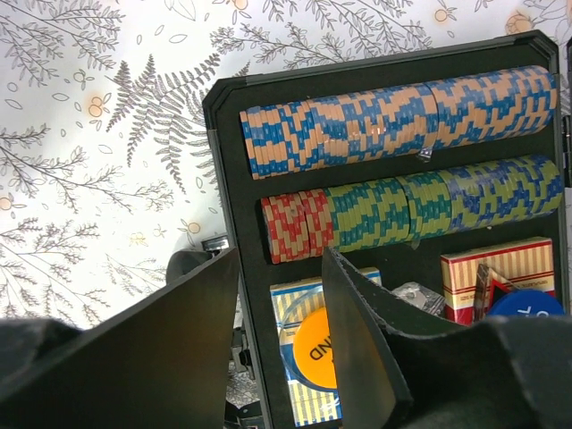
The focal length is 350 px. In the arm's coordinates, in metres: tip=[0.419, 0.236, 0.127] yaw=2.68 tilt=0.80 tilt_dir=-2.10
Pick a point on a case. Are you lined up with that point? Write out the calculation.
Case: at (223, 161)
Where the gripper would land, going straight down: (275, 240)
Error right in the image ≈ -0.028 m
Error up in the image ≈ 0.044 m
Image right, in the arm's axes = (cos(yaw), sin(yaw)) = (cos(2.68), sin(2.68)) = (-0.895, 0.445)
Image up, in the arm's axes = (-sin(yaw), cos(yaw)) = (-0.445, -0.895)
Move = error right × image right + error up × image up = -0.028 × (-0.895, 0.445) + 0.044 × (-0.445, -0.895) = (0.005, -0.052) m
Goal = tip + move = (0.419, 0.236) + (0.005, -0.052) = (0.424, 0.184) m
Length of the move = √(0.005² + (-0.052)²) = 0.052 m
Lined up (within 0.02 m)? 0.052 ≥ 0.02, so no
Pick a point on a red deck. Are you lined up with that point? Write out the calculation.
Red deck: at (496, 269)
Where the gripper would land, going straight down: (275, 240)
Error right in the image ≈ 0.133 m
Error up in the image ≈ -0.021 m
Image right, in the arm's axes = (cos(yaw), sin(yaw)) = (cos(2.68), sin(2.68)) = (-0.895, 0.445)
Image up, in the arm's axes = (-sin(yaw), cos(yaw)) = (-0.445, -0.895)
Move = error right × image right + error up × image up = 0.133 × (-0.895, 0.445) + (-0.021) × (-0.445, -0.895) = (-0.110, 0.078) m
Goal = tip + move = (0.419, 0.236) + (-0.110, 0.078) = (0.309, 0.314) m
Length of the move = √((-0.110)² + 0.078²) = 0.135 m
Lined up (within 0.02 m)? 0.135 ≥ 0.02, so no
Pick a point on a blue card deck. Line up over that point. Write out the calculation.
Blue card deck: at (283, 304)
Where the gripper would land, going straight down: (275, 240)
Error right in the image ≈ 0.005 m
Error up in the image ≈ -0.039 m
Image right, in the arm's axes = (cos(yaw), sin(yaw)) = (cos(2.68), sin(2.68)) = (-0.895, 0.445)
Image up, in the arm's axes = (-sin(yaw), cos(yaw)) = (-0.445, -0.895)
Move = error right × image right + error up × image up = 0.005 × (-0.895, 0.445) + (-0.039) × (-0.445, -0.895) = (0.013, 0.037) m
Goal = tip + move = (0.419, 0.236) + (0.013, 0.037) = (0.432, 0.273) m
Length of the move = √(0.013² + 0.037²) = 0.039 m
Lined up already (within 0.02 m)? 0.039 ≥ 0.02, so no
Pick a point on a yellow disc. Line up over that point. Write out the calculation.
Yellow disc: at (313, 349)
Where the gripper would land, going straight down: (275, 240)
Error right in the image ≈ 0.020 m
Error up in the image ≈ -0.060 m
Image right, in the arm's axes = (cos(yaw), sin(yaw)) = (cos(2.68), sin(2.68)) = (-0.895, 0.445)
Image up, in the arm's axes = (-sin(yaw), cos(yaw)) = (-0.445, -0.895)
Move = error right × image right + error up × image up = 0.020 × (-0.895, 0.445) + (-0.060) × (-0.445, -0.895) = (0.009, 0.063) m
Goal = tip + move = (0.419, 0.236) + (0.009, 0.063) = (0.428, 0.299) m
Length of the move = √(0.009² + 0.063²) = 0.064 m
Lined up already (within 0.02 m)? 0.064 ≥ 0.02, so no
